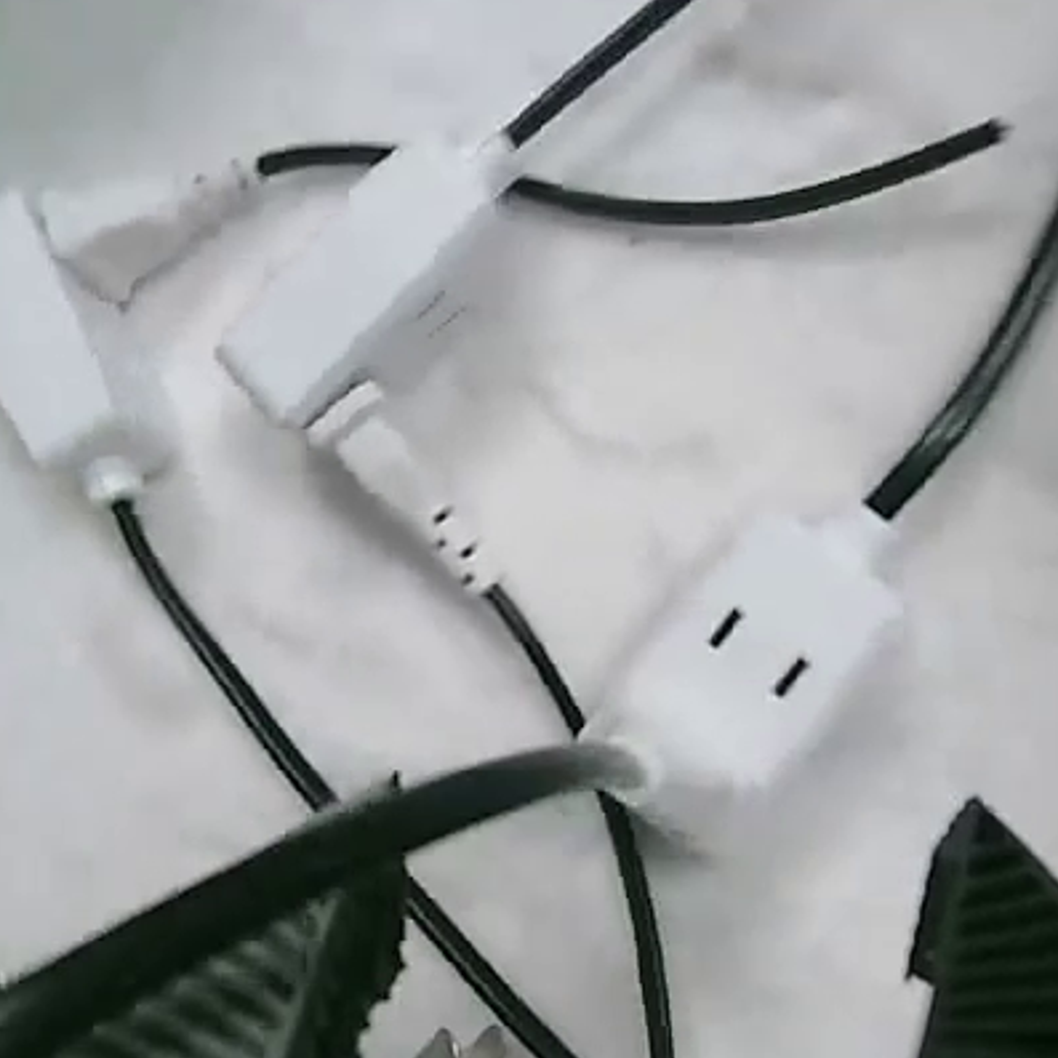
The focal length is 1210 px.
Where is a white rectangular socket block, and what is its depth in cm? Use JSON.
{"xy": [374, 286], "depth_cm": 18.4}
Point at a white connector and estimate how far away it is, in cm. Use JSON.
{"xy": [752, 659], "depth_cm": 17.8}
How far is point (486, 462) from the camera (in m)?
0.20
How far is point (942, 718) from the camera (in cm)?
18.4
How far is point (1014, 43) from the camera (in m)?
0.17
